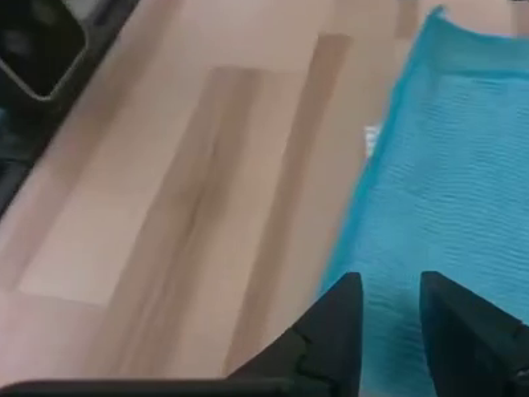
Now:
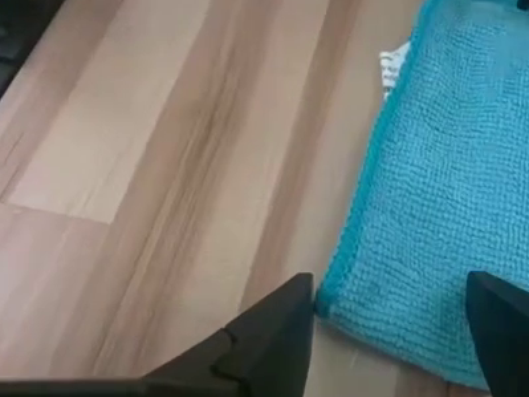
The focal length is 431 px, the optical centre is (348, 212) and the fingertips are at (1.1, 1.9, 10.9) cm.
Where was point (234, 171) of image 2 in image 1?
[216, 253]
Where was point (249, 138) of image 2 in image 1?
[231, 222]
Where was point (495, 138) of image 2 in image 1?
[466, 201]
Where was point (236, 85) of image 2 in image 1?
[219, 174]
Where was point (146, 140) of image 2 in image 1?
[138, 229]
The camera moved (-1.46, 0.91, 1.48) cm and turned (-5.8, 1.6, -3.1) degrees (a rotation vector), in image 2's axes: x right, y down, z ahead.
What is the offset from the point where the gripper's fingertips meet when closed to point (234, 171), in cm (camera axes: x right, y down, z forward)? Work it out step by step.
Match in image 1: (216, 253)
Lens distortion: small
Without the rotation = (216, 253) rotated by (5.8, -1.6, 3.1) degrees = (202, 202)
Disparity in x = 202 - 234 = -32 px
Pixels from centre = 202 - 348 = -146 px
Depth = (focal length · move right - pixels from centre · move ahead) / disparity = (431 · (-1.46) - (-146) · 1.48) / (-32) = (-629.26 - (-216.08)) / (-32) = -413.18 / (-32) = 12.9 cm
Right of the camera = (x - centre x) · depth / focal length = (234 - 348) · 12.9 / 431 = -3.4 cm
Down from the camera = (y - centre y) · depth / focal length = (171 - 212) · 12.9 / 431 = -1.2 cm
Offset = (right, down, depth) - fingertips = (-3.4, -1.2, 12.9) - (1.1, 1.9, 10.9) = (-4.5, -3.1, 2.0) cm
Would closing now pinch that exact spot? no
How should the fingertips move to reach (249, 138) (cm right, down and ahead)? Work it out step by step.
Match in image 1: (231, 222)
Lens distortion: small
Without the rotation = (231, 222) rotated by (5.8, -1.6, 3.1) degrees = (218, 171)
Disparity in y = 171 - 138 = 33 px
Pixels from centre = 171 - 212 = -41 px
Depth = (focal length · move down - pixels from centre · move ahead) / disparity = (431 · 0.91 - (-41) · 1.48) / 33 = (392.21 - (-60.68)) / 33 = 452.89 / 33 = 13.7 cm
Right of the camera = (x - centre x) · depth / focal length = (249 - 348) · 13.7 / 431 = -3.1 cm
Down from the camera = (y - centre y) · depth / focal length = (138 - 212) · 13.7 / 431 = -2.4 cm
Offset = (right, down, depth) - fingertips = (-3.1, -2.4, 13.7) - (1.1, 1.9, 10.9) = (-4.2, -4.3, 2.8) cm
Would closing now pinch that exact spot? no
